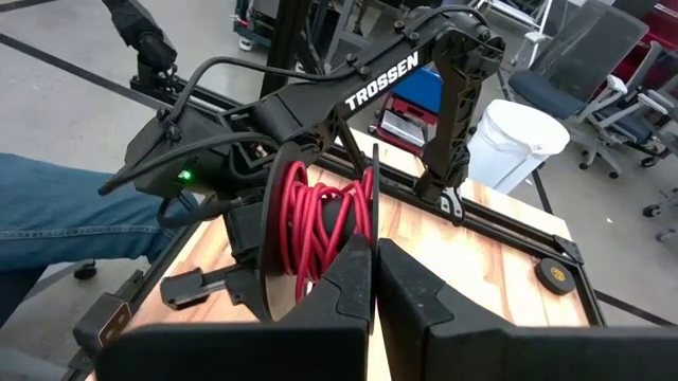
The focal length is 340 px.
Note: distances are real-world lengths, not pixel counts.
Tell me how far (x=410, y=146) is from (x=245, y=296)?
1.97 m

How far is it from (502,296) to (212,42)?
248.4 centimetres

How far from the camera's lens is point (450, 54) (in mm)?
402

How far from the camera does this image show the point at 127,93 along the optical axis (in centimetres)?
176.8

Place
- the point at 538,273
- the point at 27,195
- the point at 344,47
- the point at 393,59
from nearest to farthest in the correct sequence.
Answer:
the point at 393,59
the point at 27,195
the point at 538,273
the point at 344,47

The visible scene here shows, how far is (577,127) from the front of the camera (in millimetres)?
3339

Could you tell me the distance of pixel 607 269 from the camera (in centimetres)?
213.4

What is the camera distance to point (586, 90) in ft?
8.16

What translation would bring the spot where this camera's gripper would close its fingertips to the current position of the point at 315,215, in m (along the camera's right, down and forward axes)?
(-0.019, -0.011, 0.008)

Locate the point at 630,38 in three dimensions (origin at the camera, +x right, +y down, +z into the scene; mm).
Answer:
(1936, -1025, 2269)

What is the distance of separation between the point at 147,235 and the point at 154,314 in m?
0.29

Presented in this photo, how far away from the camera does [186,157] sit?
267mm

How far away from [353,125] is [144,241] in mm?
1772

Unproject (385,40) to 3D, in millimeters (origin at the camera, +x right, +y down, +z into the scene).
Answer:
(47, -159, 359)

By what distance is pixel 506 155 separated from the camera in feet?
5.64

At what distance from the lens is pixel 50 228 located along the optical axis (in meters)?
0.59

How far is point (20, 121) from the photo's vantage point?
1438 millimetres

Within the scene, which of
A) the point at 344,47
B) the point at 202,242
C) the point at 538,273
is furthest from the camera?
the point at 344,47

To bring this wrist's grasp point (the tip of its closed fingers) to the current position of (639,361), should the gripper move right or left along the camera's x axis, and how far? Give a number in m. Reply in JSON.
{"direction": "right", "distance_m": 0.022}

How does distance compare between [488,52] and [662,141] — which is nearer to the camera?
[488,52]

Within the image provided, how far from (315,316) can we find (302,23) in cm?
55.9

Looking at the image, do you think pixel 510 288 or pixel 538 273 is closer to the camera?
pixel 510 288

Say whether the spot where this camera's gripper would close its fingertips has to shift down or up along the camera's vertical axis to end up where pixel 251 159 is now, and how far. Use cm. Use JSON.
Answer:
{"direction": "up", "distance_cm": 4.8}

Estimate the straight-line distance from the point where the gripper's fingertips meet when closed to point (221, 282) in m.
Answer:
0.22

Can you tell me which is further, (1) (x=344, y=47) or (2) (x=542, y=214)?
(1) (x=344, y=47)

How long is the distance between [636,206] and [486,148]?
210.9 centimetres

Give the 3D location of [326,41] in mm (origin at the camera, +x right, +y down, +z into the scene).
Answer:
(-101, -1089, 2478)
